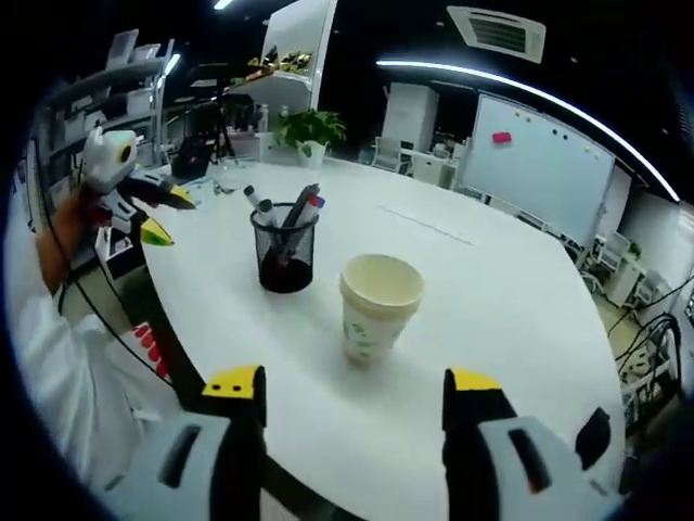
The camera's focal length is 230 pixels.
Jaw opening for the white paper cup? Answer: Something like 0.061m.
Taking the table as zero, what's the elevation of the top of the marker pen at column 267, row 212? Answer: Its top is 0.126m up.
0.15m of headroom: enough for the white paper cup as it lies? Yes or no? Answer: yes
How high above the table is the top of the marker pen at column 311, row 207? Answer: It reaches 0.127m.
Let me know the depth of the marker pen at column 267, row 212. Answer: Around 0.226m.
